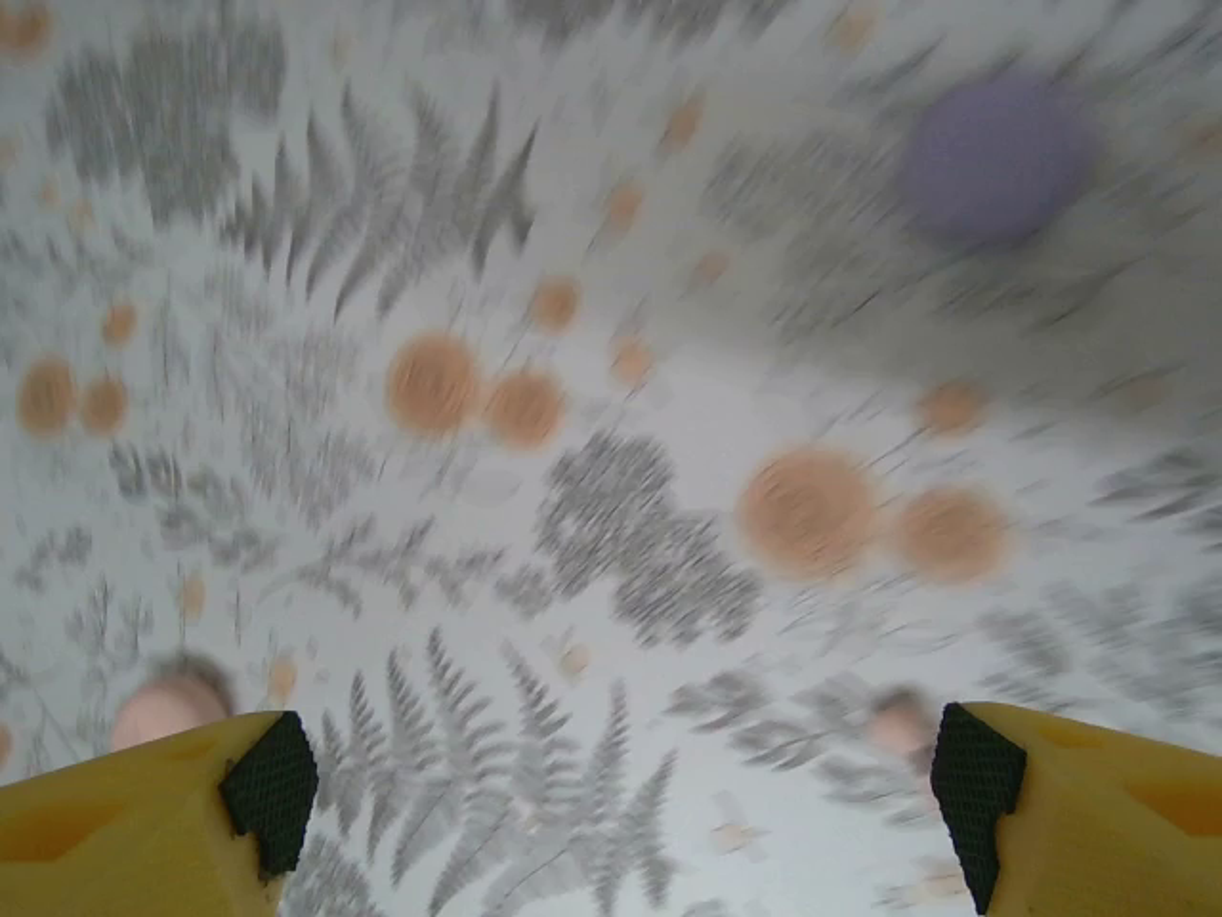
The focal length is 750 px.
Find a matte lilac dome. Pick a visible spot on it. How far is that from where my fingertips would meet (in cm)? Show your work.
Where the fingertips would meet: pixel (626, 742), depth: about 9.3 cm
Matte lilac dome: pixel (999, 153), depth: about 20.9 cm
Ahead = object depth - fingertip depth = 20.9 - 9.3 = 11.6 cm
Right of the fingertips: about 10.7 cm
Down from the fingertips: about -12.2 cm
Total distance = sqrt(ahead^2 + right^2 + down^2) = sqrt(11.6^2 + 10.7^2 + (-12.2)^2) = 19.9 cm
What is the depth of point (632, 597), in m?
0.251
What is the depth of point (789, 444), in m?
0.240
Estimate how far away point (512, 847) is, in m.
0.254
